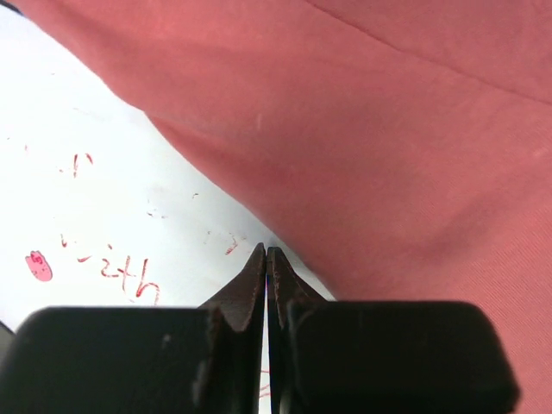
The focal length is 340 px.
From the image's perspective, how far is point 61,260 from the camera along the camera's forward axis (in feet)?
0.788

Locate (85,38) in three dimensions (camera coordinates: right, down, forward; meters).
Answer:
(-0.086, -0.077, 0.151)

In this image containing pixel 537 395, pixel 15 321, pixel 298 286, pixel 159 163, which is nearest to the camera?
pixel 298 286

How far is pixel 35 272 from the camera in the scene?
0.264 metres

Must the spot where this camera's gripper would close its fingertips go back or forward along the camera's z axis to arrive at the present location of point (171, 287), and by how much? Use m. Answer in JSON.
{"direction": "forward", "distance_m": 0.047}

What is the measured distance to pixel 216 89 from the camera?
13.6 cm

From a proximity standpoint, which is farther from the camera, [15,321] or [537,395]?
[15,321]

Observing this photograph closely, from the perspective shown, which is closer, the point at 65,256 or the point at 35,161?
the point at 35,161

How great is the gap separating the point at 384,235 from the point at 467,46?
0.217 ft

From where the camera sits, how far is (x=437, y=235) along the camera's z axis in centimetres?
11.8

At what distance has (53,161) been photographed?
207 mm

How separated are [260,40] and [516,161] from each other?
9.5cm

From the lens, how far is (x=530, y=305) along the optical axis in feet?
0.365

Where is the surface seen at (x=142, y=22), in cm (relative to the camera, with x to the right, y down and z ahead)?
(-5.7, -7.9, 14.3)

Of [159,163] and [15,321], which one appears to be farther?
[15,321]

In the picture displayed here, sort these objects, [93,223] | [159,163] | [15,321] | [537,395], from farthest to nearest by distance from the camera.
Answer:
[15,321], [93,223], [159,163], [537,395]

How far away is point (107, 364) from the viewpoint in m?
0.030

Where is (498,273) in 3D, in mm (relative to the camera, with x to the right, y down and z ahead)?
(74, 22, 113)

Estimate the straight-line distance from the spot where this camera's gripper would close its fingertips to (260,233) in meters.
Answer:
0.010

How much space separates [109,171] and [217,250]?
3.04 inches

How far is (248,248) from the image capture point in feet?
0.528

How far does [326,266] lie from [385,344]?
0.111 m

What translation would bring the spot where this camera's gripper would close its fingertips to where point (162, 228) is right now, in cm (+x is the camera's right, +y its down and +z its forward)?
(-5.8, -0.8, 3.3)

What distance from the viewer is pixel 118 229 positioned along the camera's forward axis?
20.0cm

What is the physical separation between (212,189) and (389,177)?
0.263 ft

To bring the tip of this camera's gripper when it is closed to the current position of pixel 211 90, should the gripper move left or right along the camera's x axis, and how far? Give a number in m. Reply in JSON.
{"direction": "left", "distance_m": 0.023}

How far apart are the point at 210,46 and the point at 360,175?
0.078 meters
